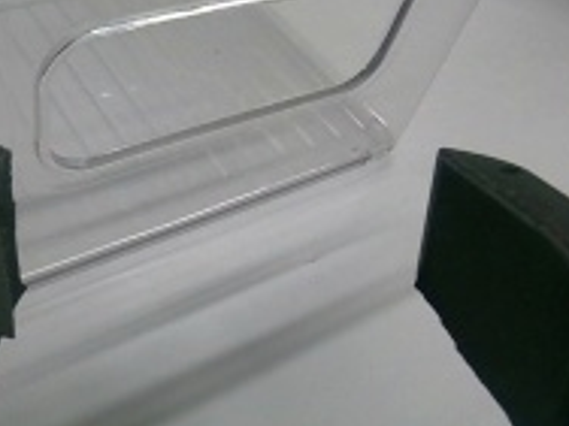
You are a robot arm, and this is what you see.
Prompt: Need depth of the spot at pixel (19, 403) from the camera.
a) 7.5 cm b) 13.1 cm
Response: b

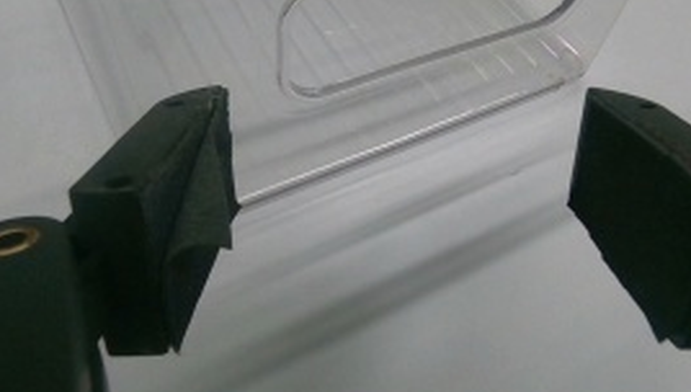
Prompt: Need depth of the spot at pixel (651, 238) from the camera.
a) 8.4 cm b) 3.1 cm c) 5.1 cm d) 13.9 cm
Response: a

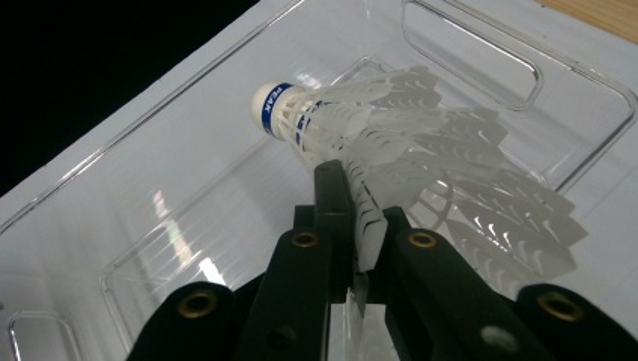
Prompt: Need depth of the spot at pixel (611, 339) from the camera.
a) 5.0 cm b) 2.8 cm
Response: a

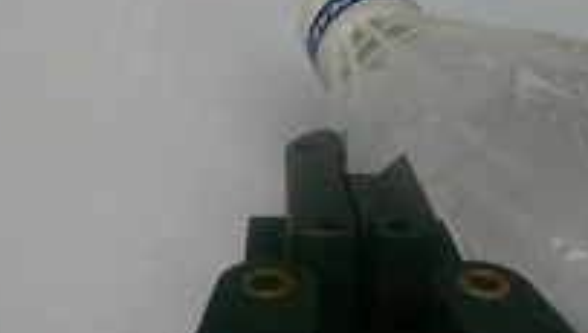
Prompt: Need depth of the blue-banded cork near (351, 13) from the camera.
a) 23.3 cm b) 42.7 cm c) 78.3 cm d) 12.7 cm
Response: d

